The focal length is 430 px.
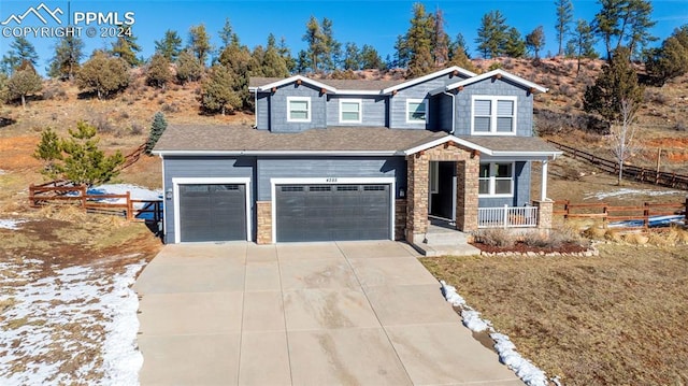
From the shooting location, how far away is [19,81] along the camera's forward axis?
44969 millimetres

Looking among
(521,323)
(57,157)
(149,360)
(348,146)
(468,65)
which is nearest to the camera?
(149,360)

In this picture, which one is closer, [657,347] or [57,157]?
[657,347]

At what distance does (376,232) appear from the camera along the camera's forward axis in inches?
635

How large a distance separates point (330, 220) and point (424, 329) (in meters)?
7.98

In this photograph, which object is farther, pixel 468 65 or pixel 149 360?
pixel 468 65

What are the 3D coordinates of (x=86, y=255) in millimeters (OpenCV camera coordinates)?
(-8010, 1940, 13516)

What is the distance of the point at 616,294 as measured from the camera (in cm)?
1029

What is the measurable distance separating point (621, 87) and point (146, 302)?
4192 cm

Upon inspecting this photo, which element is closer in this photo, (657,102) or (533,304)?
(533,304)

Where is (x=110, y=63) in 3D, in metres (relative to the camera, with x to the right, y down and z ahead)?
(-26.22, -14.47, 48.72)

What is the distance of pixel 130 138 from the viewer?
37.3 meters

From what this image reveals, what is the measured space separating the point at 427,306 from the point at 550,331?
2.46 metres

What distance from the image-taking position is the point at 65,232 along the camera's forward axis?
51.0 feet

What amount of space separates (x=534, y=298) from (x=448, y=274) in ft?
7.66

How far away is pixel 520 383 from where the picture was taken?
6.46 metres

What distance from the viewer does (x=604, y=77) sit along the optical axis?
129ft

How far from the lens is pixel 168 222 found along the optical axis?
15242mm

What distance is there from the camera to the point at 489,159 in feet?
54.0

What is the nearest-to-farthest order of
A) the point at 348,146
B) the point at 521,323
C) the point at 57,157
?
the point at 521,323 < the point at 348,146 < the point at 57,157

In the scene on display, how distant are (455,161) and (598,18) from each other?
60882mm

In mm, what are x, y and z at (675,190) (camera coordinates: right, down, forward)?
(20789, -135, 27234)

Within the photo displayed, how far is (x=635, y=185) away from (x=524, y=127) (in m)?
17.1
